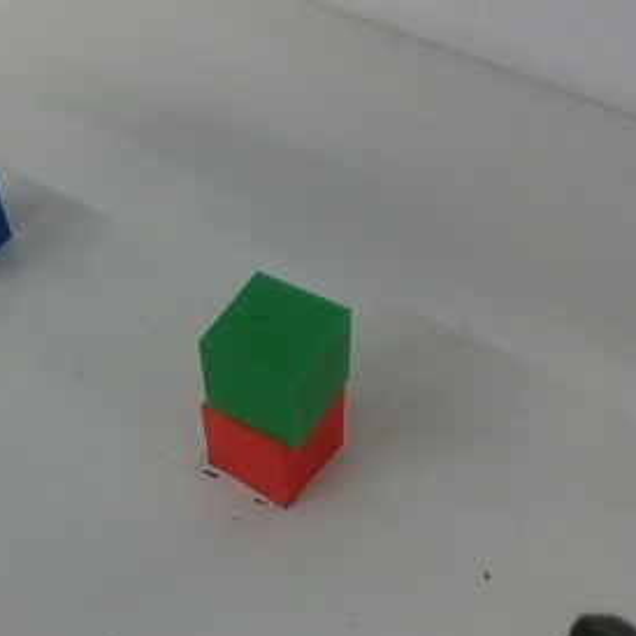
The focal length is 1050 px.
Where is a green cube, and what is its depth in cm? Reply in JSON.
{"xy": [277, 340], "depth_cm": 45.3}
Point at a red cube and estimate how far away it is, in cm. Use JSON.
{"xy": [277, 467], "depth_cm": 50.0}
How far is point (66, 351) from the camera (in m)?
0.596
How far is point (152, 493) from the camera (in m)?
0.535
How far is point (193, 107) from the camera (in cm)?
70.6
